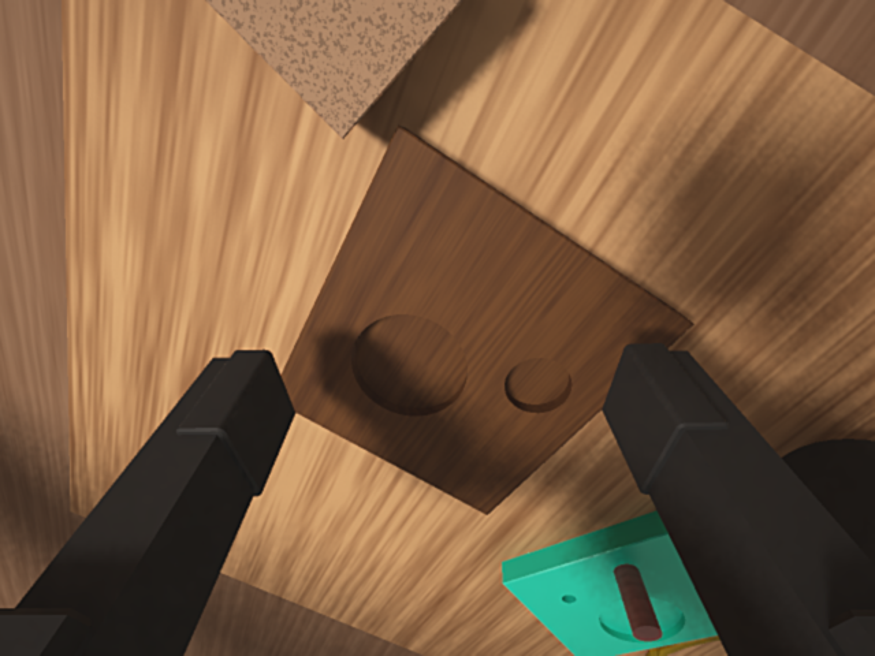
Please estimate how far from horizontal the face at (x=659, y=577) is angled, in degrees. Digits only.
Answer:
0
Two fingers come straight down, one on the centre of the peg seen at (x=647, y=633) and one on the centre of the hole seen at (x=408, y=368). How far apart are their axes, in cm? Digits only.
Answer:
13.5
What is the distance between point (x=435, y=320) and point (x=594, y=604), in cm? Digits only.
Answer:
16.2
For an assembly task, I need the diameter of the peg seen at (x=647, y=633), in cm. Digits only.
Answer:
1.1
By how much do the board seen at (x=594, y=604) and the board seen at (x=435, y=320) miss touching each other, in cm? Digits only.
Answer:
4.3
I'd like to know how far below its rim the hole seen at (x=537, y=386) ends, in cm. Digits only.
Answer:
0.5
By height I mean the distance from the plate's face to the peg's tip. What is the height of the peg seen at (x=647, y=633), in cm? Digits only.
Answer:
2.3
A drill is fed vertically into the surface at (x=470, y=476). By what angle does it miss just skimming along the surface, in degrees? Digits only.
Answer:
90
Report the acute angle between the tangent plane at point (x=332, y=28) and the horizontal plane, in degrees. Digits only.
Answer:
20
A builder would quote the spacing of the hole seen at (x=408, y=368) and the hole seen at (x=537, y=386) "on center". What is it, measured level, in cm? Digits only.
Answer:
4.5
